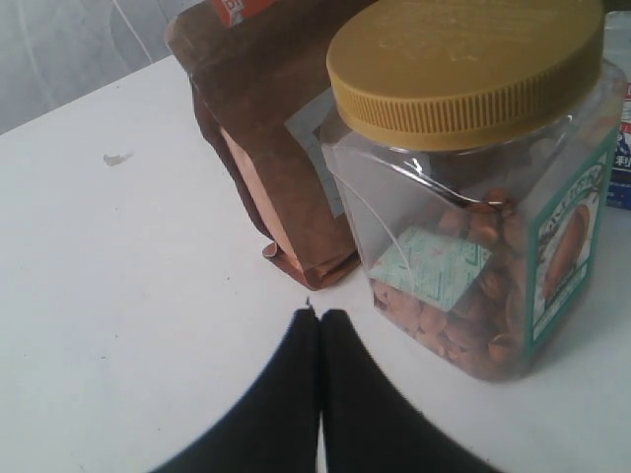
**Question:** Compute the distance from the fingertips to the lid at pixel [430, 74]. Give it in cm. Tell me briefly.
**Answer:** 8.4 cm from the fingertips.

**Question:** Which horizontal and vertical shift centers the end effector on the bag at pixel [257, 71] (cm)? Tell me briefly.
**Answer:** Approximately 2.9 cm to the left and 5.4 cm up.

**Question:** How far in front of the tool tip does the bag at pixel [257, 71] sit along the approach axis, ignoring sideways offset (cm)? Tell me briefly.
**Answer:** The bag at pixel [257, 71]: 14.1 cm.

